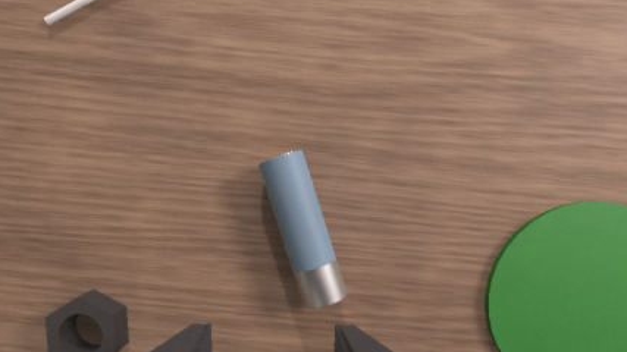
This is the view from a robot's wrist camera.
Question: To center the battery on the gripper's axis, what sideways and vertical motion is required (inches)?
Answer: right 0.5 inches, then up 1.6 inches

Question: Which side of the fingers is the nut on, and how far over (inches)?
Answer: left 3.9 inches

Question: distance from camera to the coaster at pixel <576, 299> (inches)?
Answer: 8.1 inches

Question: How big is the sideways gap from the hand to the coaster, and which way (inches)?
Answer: right 5.7 inches

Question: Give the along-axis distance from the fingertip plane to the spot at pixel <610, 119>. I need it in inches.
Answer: 2.0 inches

